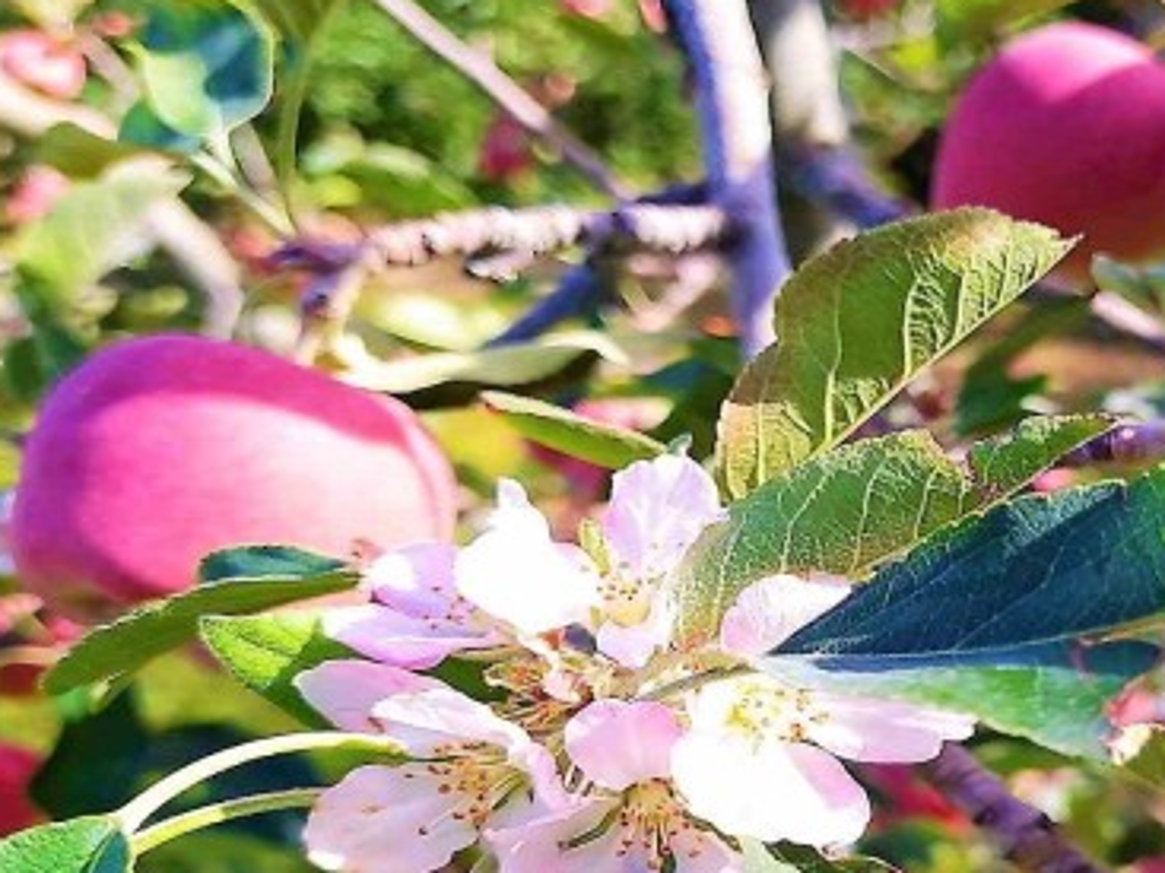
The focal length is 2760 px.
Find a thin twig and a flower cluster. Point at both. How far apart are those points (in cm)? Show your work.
Thin twig: at (490, 80), depth ~ 65.1 cm
Flower cluster: at (592, 719), depth ~ 29.7 cm
Difference in the image plane ~ 15.4 cm
Depth difference = 65.1 - 29.7 = 35.4 cm
Straight-line distance = sqrt(difference in the image plane**2 + depth difference**2) = sqrt(15.4**2 + 35.4**2) = 38.6 cm
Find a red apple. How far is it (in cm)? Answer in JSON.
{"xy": [211, 471], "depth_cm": 40.1}
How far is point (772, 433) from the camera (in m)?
0.327
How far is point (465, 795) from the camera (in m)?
0.329
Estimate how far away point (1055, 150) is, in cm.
49.0
